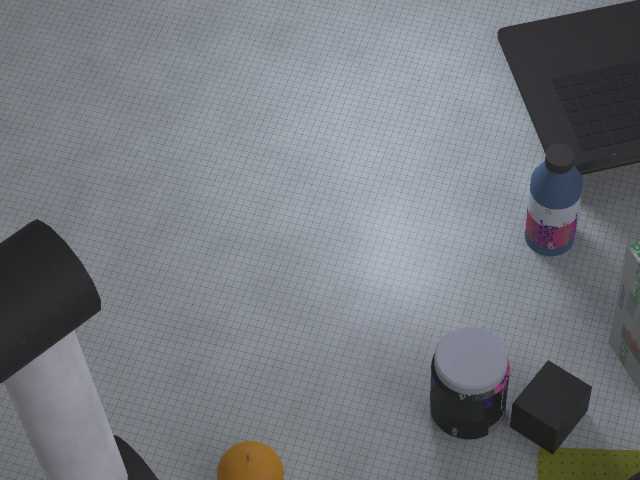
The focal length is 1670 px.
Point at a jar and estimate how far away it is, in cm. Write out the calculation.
Pixel: (469, 383)
Edge pixels: (467, 438), (472, 327)
Size in the image = √((472 - 467)² + (438 - 327)²) = 111 px
Real size ≈ 11.7 cm
Distance from the camera = focal length × real size / size in the image = 1670 × 11.7 / 111 = 176.0 cm
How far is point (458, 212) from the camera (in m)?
1.854
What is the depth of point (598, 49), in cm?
197.3
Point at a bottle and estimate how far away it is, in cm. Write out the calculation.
Pixel: (553, 202)
Edge pixels: (529, 196), (579, 203)
Size in the image = √((579 - 529)² + (203 - 196)²) = 50 px
Real size ≈ 5.2 cm
Distance from the camera = focal length × real size / size in the image = 1670 × 5.2 / 50 = 173.7 cm
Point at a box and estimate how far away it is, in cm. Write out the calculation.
Pixel: (550, 407)
Edge pixels: (526, 437), (574, 376)
Size in the image = √((574 - 526)² + (437 - 376)²) = 78 px
Real size ≈ 7.9 cm
Distance from the camera = focal length × real size / size in the image = 1670 × 7.9 / 78 = 169.1 cm
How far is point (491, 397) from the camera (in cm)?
162.2
